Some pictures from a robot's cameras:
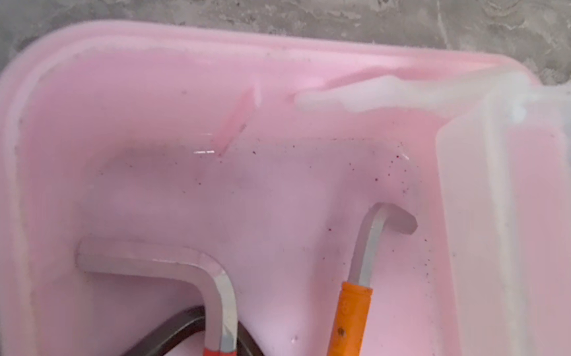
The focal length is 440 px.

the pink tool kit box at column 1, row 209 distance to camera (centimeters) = 9
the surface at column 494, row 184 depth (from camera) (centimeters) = 9
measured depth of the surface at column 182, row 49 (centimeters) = 10
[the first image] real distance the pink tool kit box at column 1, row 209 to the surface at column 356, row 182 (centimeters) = 13
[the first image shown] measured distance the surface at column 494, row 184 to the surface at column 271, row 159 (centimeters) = 10
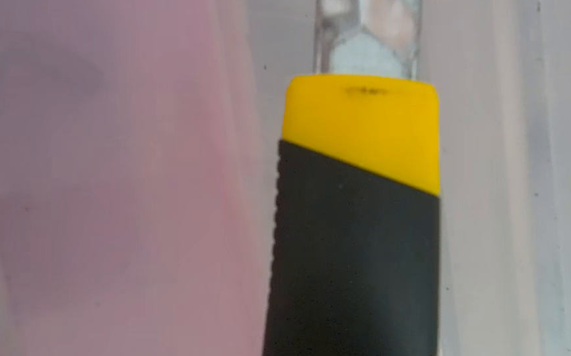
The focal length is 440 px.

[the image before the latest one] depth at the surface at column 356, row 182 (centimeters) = 19
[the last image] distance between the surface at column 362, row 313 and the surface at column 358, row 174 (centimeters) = 2
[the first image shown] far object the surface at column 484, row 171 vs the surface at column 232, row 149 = surface at column 232, row 149
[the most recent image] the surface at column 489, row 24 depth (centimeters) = 8
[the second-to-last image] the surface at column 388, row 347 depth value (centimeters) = 18
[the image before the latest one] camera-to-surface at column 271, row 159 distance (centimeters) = 18
